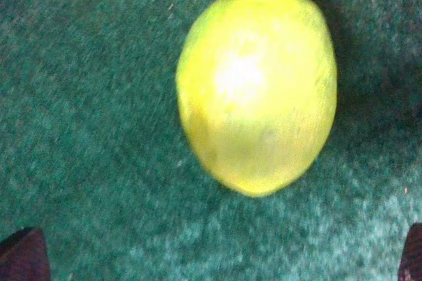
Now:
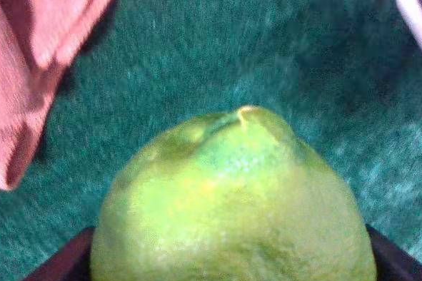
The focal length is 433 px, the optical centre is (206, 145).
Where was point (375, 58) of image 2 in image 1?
out of view
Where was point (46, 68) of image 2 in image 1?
out of view
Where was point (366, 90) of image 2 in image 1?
out of view
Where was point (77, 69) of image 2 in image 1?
out of view
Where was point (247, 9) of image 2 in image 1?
out of view
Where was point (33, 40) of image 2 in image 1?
out of view
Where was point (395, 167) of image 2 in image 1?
out of view
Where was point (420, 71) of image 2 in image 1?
out of view
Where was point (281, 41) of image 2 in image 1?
out of view
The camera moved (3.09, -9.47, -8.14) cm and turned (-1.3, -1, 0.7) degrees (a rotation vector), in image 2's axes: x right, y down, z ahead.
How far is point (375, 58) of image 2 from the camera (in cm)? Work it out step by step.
Same point in image 1: out of view, so can't triangulate
Estimated depth ≈ 24.7 cm
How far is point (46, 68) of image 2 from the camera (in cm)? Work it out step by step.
Same point in image 1: out of view, so can't triangulate
Estimated depth ≈ 23.2 cm
